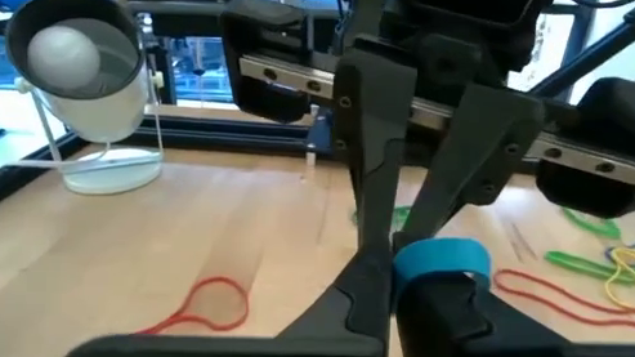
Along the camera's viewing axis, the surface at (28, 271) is 35.2 cm out.
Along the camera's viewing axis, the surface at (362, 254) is 8.9 cm out.
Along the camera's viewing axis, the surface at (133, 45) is 43.4 cm out.
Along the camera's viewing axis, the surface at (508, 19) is 15.1 cm out.
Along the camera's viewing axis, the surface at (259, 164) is 54.6 cm out.
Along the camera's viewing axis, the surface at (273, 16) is 16.5 cm out.
